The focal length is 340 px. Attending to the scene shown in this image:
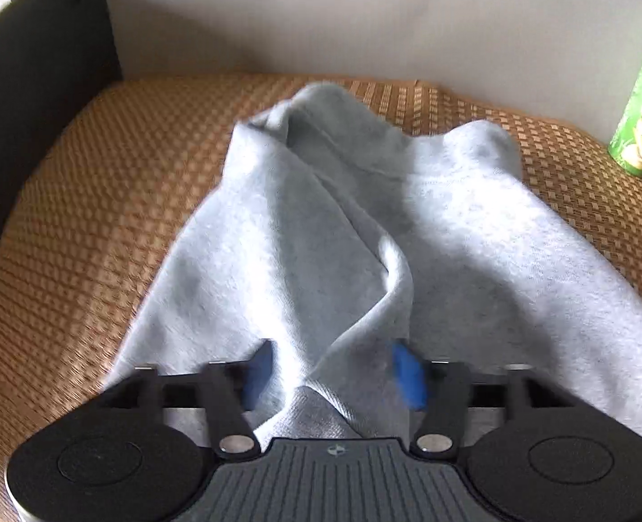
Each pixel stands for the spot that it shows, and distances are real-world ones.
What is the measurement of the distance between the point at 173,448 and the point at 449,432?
0.056 m

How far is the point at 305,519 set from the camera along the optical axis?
1.51 inches

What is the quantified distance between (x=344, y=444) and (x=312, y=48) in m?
0.426

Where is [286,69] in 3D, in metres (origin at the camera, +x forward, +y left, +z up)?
(0.390, 0.048, 0.254)

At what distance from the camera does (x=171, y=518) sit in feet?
0.115

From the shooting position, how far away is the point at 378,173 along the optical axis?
26.3 centimetres

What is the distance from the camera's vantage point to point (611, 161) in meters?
0.278

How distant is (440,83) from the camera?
0.344 metres

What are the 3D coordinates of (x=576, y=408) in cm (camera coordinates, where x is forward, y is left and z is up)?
(5.6, -6.0, -3.4)

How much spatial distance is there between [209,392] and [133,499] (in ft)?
0.136

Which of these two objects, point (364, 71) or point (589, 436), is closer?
point (589, 436)

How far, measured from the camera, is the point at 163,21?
35.2 centimetres

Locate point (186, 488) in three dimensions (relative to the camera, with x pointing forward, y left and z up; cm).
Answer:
(4.3, 2.3, -3.7)

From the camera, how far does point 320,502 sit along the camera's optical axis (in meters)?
0.042

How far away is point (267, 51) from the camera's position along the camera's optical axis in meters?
0.374

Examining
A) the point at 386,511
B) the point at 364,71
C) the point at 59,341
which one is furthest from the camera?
the point at 364,71

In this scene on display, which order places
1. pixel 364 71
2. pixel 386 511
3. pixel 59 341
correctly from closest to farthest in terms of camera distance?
pixel 386 511 → pixel 59 341 → pixel 364 71

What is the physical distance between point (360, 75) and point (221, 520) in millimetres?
434

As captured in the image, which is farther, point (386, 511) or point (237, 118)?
point (237, 118)

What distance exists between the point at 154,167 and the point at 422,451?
371 millimetres

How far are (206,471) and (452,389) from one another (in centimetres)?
6.2

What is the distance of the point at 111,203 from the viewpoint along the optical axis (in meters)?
0.316

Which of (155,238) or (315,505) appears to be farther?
(155,238)
